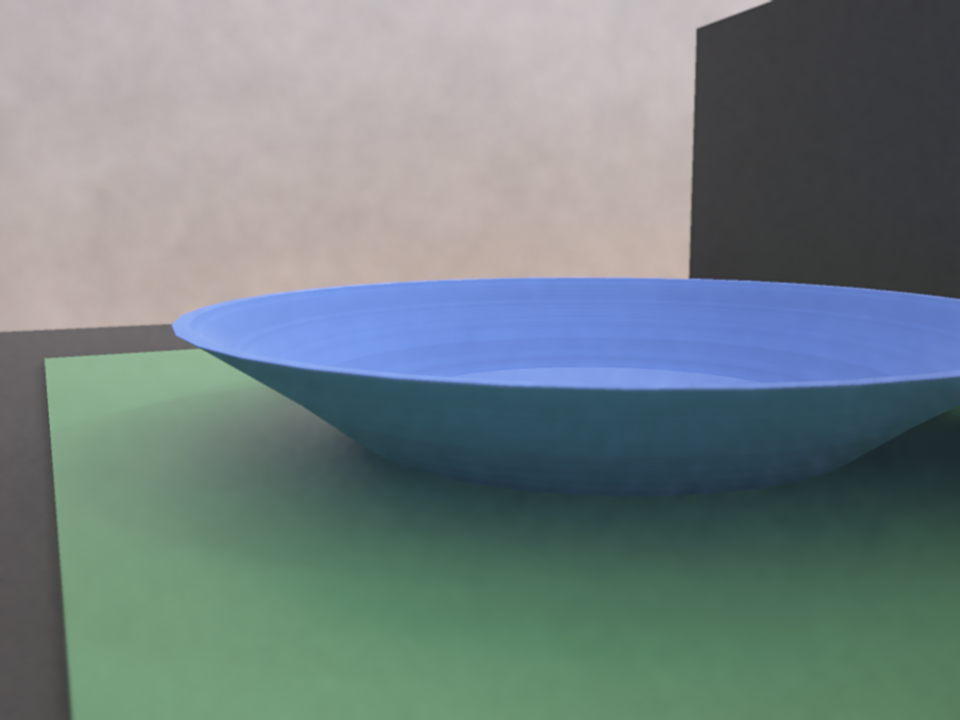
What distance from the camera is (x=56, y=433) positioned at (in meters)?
0.208

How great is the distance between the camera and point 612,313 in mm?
281

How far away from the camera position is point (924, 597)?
12.2 centimetres

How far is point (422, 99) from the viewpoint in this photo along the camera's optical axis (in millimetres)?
641

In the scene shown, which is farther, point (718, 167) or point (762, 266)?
point (718, 167)

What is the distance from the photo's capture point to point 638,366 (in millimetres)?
261

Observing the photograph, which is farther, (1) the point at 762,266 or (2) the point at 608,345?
(1) the point at 762,266

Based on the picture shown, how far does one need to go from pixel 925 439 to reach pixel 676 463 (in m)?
0.078

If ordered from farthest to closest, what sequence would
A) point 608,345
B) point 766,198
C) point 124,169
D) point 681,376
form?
point 124,169 → point 766,198 → point 608,345 → point 681,376

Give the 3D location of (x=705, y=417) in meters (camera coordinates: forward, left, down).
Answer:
(0.134, -0.030, 0.008)

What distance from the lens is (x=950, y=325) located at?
0.219 meters

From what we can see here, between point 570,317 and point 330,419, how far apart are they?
120 millimetres

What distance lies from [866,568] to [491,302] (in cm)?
16.4

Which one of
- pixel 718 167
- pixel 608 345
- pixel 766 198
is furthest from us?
pixel 718 167

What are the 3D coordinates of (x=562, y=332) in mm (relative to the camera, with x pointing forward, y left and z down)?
(276, -23, -8)

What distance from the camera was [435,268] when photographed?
0.661 meters

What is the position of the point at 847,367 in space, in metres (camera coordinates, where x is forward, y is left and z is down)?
(0.230, -0.084, 0.002)

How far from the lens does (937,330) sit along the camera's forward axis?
221 mm

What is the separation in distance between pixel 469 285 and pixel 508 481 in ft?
0.422

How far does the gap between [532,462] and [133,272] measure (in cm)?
49.2

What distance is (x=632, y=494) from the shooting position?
16.3 cm

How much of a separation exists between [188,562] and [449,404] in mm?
41
